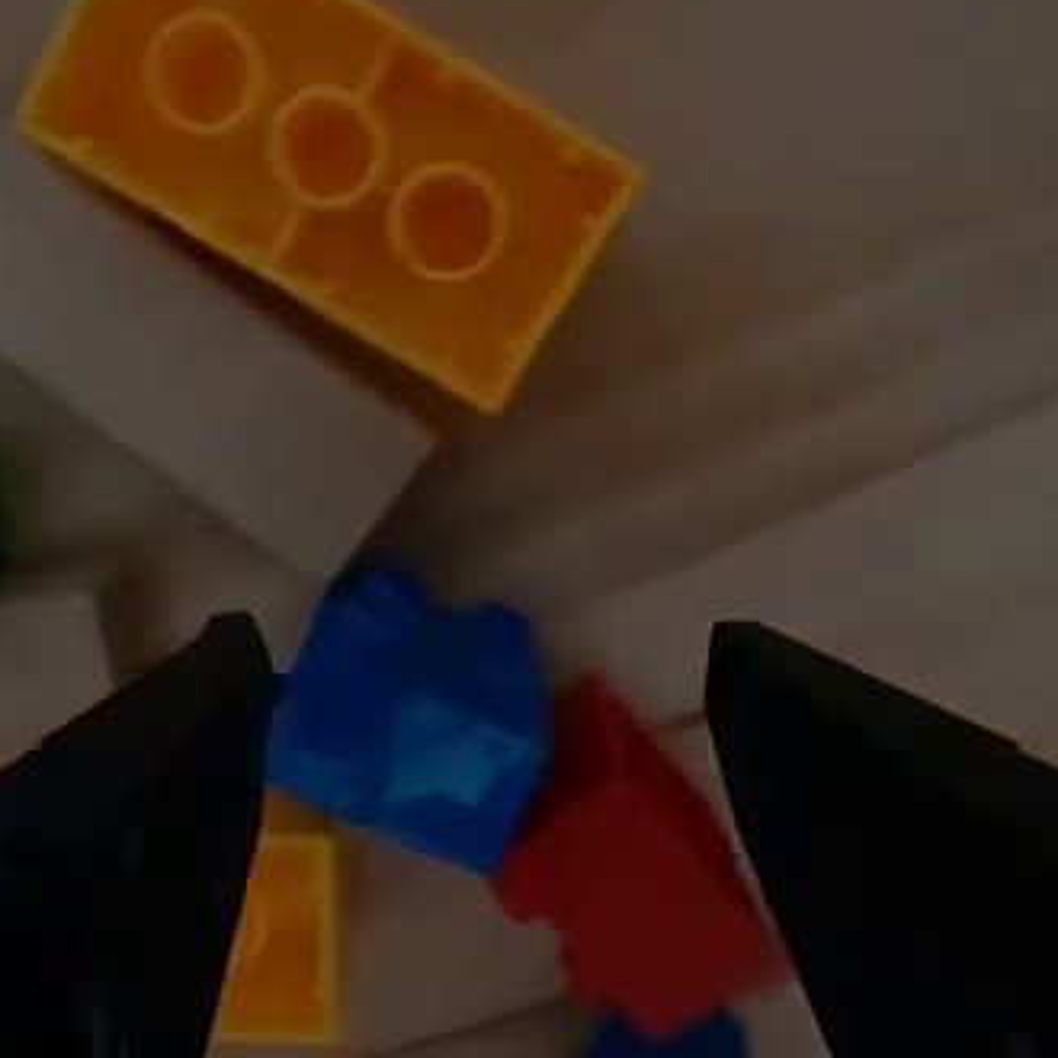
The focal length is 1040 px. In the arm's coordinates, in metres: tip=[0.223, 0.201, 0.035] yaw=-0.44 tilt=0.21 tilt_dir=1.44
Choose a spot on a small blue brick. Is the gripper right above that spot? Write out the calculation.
Small blue brick: at (408, 719)
Going straight down, the gripper lands at: (498, 591)
Gap right in the picture ≈ -0.010 m
Gap up in the picture ≈ -0.008 m
Picture right, in the arm's axes = (cos(yaw), sin(yaw)) = (cos(-0.44), sin(-0.44)) = (0.905, -0.426)
Picture up, in the arm's axes = (-sin(yaw), cos(yaw)) = (0.426, 0.905)
Move = gap right · picture right + gap up · picture up = -0.010 · (0.905, -0.426) + (-0.008) · (0.426, 0.905) = (-0.012, -0.003) m
Target = tip + move = (0.223, 0.201) + (-0.012, -0.003) = (0.211, 0.198) m
Distance to move = √((-0.012)² + (-0.003)²) = 0.012 m
Lined up (within 0.02 m)? 0.012 < 0.02, so yes
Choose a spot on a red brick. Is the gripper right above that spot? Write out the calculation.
Red brick: at (639, 864)
Going straight down, the gripper lands at: (498, 591)
Gap right in the picture ≈ 0.017 m
Gap up in the picture ≈ -0.026 m
Picture right, in the arm's axes = (cos(yaw), sin(yaw)) = (cos(-0.44), sin(-0.44)) = (0.905, -0.426)
Picture up, in the arm's axes = (-sin(yaw), cos(yaw)) = (0.426, 0.905)
Move = gap right · picture right + gap up · picture up = 0.017 · (0.905, -0.426) + (-0.026) · (0.426, 0.905) = (0.004, -0.031) m
Target = tip + move = (0.223, 0.201) + (0.004, -0.031) = (0.227, 0.170) m
Distance to move = √(0.004² + (-0.031)²) = 0.031 m
Lined up (within 0.02 m)? 0.031 ≥ 0.02, so no
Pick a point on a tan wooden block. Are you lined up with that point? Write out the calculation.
Tan wooden block: at (145, 322)
Going straight down, the gripper lands at: (498, 591)
Gap right in the picture ≈ -0.044 m
Gap up in the picture ≈ 0.037 m
Picture right, in the arm's axes = (cos(yaw), sin(yaw)) = (cos(-0.44), sin(-0.44)) = (0.905, -0.426)
Picture up, in the arm's axes = (-sin(yaw), cos(yaw)) = (0.426, 0.905)
Move = gap right · picture right + gap up · picture up = -0.044 · (0.905, -0.426) + 0.037 · (0.426, 0.905) = (-0.024, 0.052) m
Target = tip + move = (0.223, 0.201) + (-0.024, 0.052) = (0.199, 0.253) m
Distance to move = √((-0.024)² + 0.052²) = 0.057 m
Lined up (within 0.02 m)? 0.057 ≥ 0.02, so no
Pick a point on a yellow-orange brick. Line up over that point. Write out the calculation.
Yellow-orange brick: at (331, 142)
Going straight down, the gripper lands at: (498, 591)
Gap right in the picture ≈ -0.019 m
Gap up in the picture ≈ 0.056 m
Picture right, in the arm's axes = (cos(yaw), sin(yaw)) = (cos(-0.44), sin(-0.44)) = (0.905, -0.426)
Picture up, in the arm's axes = (-sin(yaw), cos(yaw)) = (0.426, 0.905)
Move = gap right · picture right + gap up · picture up = -0.019 · (0.905, -0.426) + 0.056 · (0.426, 0.905) = (0.007, 0.059) m
Target = tip + move = (0.223, 0.201) + (0.007, 0.059) = (0.230, 0.260) m
Distance to move = √(0.007² + 0.059²) = 0.059 m
Lined up already (within 0.02 m)? 0.059 ≥ 0.02, so no
